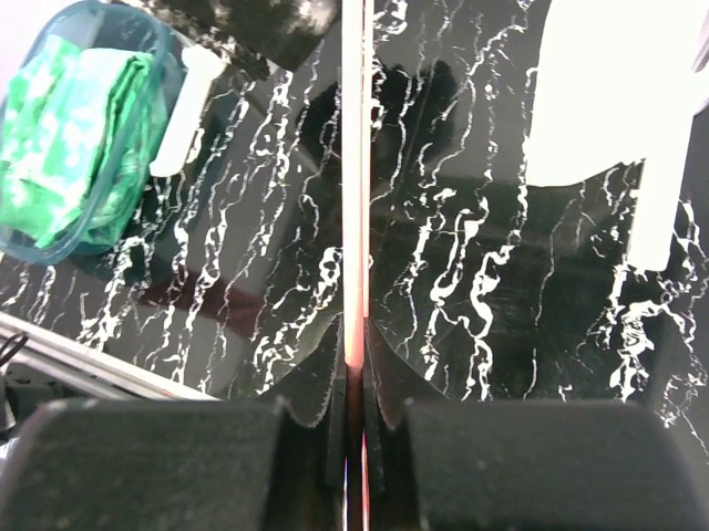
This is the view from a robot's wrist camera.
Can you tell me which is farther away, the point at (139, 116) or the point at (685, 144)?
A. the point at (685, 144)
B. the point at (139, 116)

B. the point at (139, 116)

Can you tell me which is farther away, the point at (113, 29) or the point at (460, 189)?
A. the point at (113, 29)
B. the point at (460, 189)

A. the point at (113, 29)

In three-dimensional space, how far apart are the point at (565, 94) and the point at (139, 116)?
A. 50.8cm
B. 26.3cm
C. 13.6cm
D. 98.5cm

A. 50.8cm

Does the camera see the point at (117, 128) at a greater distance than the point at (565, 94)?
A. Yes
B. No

A. Yes

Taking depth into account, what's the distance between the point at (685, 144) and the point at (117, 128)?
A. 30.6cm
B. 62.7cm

B. 62.7cm

